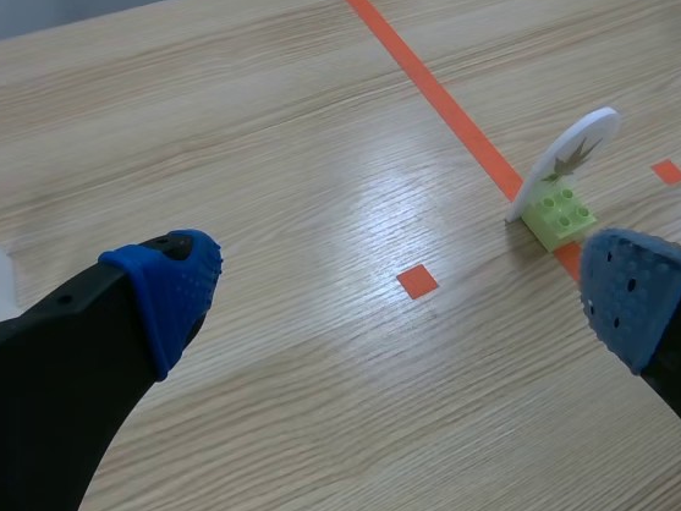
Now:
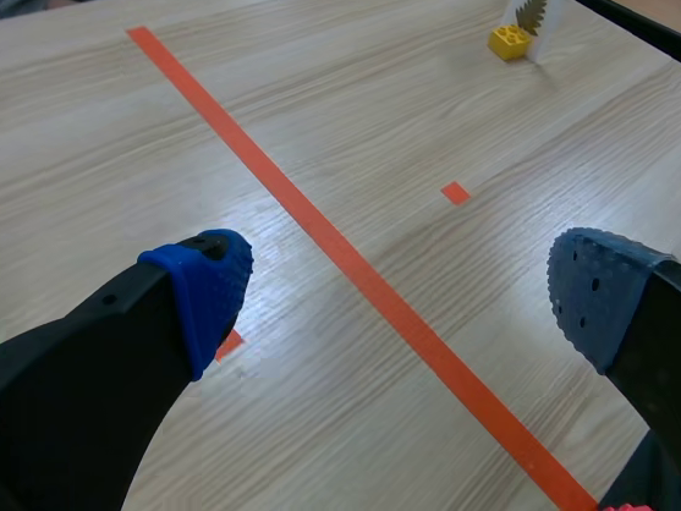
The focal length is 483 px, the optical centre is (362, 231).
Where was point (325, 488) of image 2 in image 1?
[508, 440]
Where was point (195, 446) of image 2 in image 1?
[387, 373]
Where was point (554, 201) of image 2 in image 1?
out of view
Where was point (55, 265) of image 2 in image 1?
[276, 195]
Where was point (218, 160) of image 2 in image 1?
[419, 116]
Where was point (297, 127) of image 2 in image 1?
[498, 90]
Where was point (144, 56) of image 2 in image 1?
[355, 16]
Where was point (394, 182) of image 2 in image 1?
[598, 154]
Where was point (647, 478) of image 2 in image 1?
out of view
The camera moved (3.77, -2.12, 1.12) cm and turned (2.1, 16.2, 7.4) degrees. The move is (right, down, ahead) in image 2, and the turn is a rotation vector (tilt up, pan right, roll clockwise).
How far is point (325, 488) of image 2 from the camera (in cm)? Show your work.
Same point in image 1: (508, 440)
Lens distortion: small
With the camera's turn undone = (508, 440) rotated by (-2.1, -16.2, -7.4) degrees = (394, 439)
Parallax in x = 394 - 325 = 69 px
Pixels from centre = 394 - 362 = 32 px
Depth = (focal length × move right - pixels from centre × move ahead) / parallax = (483 × 3.77 - 32 × 1.12) / 69 = (1820.91 - 35.84) / 69 = 1785.07 / 69 = 25.9 cm
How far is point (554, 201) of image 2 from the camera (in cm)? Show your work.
Same point in image 1: out of view, so can't triangulate
Estimated depth ≈ 40.6 cm
